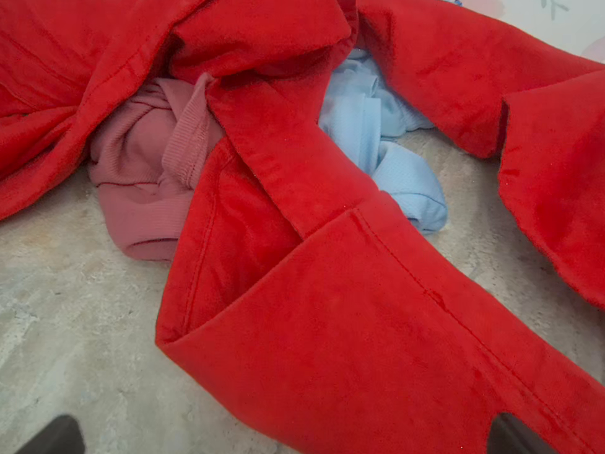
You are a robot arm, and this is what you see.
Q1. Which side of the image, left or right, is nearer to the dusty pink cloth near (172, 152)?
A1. left

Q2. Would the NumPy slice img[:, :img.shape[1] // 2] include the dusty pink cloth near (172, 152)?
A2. yes

